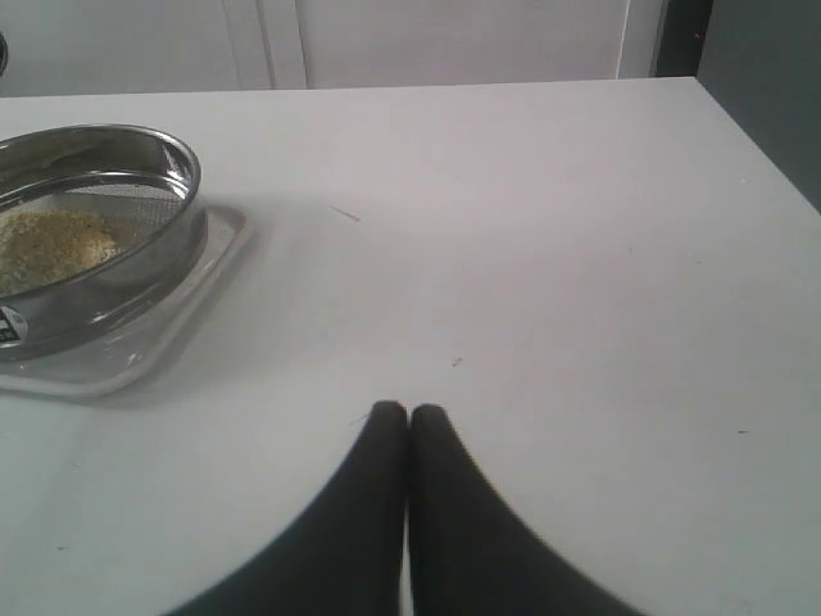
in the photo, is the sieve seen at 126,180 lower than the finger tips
No.
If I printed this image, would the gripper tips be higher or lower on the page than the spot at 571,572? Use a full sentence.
In the image, the gripper tips appear higher than the spot at 571,572.
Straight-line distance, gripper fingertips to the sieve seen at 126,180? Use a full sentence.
The sieve seen at 126,180 lies roughly 44.5 cm from the fingertips.
